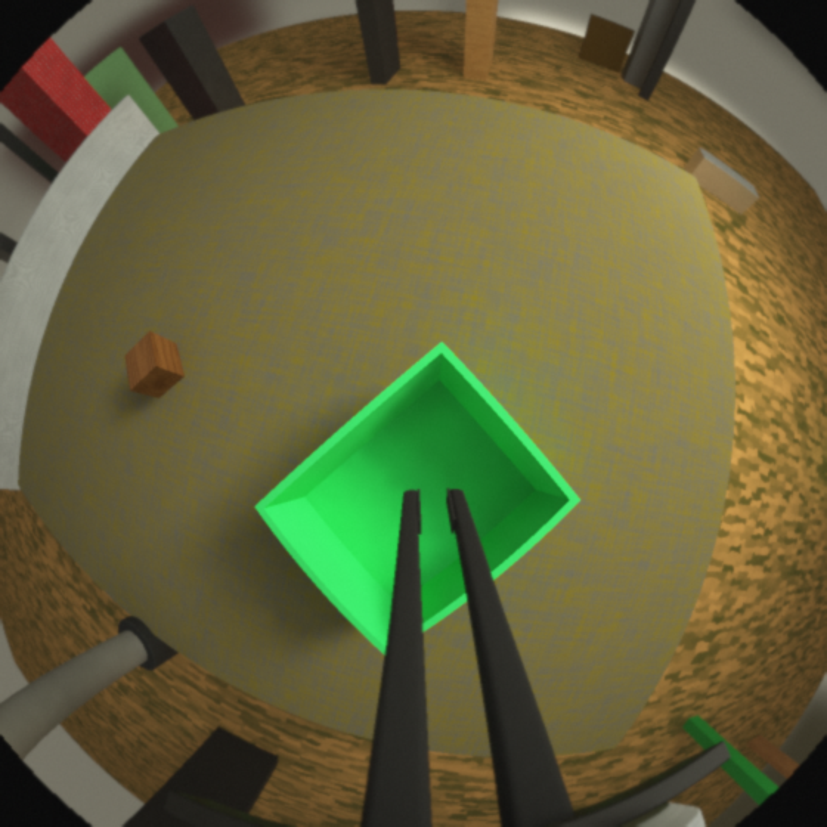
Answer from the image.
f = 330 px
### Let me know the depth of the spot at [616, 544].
About 0.274 m.

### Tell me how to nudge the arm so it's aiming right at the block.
Left: 0.291 m, up: 0.030 m.

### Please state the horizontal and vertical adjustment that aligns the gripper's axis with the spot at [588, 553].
Right: 0.170 m, down: 0.150 m.

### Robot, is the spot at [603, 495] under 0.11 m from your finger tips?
No.

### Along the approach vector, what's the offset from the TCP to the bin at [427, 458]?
About 0.147 m.

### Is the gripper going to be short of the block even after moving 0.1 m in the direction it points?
Yes.

